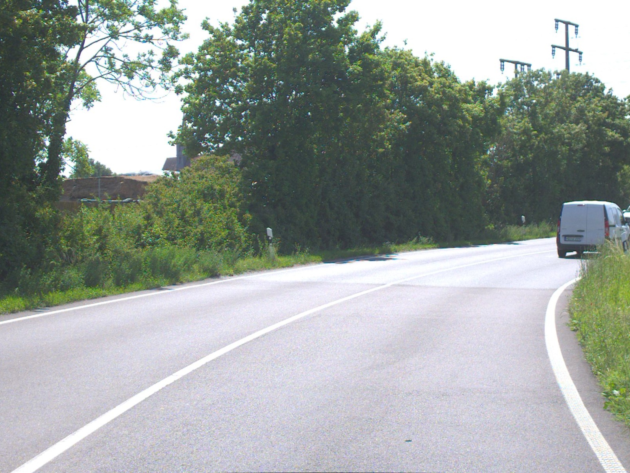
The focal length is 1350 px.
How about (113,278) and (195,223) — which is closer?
(113,278)

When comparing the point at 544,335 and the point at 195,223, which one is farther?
the point at 195,223

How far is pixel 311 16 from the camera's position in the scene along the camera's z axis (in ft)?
135

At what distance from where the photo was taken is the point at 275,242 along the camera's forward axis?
38.3 m

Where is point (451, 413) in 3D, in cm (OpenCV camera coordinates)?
(103, 134, 1027)

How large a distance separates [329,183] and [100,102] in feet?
48.4

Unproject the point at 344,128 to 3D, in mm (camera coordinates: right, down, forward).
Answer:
(964, -3492, 43999)

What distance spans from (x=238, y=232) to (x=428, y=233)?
1888 cm

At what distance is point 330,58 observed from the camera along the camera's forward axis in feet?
133

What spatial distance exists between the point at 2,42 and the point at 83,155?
846cm

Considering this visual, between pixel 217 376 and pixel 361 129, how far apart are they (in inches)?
1366

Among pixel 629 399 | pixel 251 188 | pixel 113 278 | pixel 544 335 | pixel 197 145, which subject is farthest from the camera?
pixel 197 145

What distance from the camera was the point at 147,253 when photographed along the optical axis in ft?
99.8

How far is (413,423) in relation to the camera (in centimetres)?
991

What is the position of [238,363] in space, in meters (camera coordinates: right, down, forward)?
(-0.76, 1.26, 13.52)

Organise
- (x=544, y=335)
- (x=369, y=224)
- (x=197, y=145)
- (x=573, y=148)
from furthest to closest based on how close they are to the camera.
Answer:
(x=573, y=148) → (x=369, y=224) → (x=197, y=145) → (x=544, y=335)

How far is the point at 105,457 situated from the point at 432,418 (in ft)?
8.99

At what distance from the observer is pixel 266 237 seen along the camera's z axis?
38.0m

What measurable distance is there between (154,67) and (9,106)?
22.9 ft

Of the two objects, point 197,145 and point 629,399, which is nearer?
point 629,399

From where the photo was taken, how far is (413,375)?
1283 cm

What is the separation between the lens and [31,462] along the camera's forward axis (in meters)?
8.16

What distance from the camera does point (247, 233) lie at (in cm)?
3653
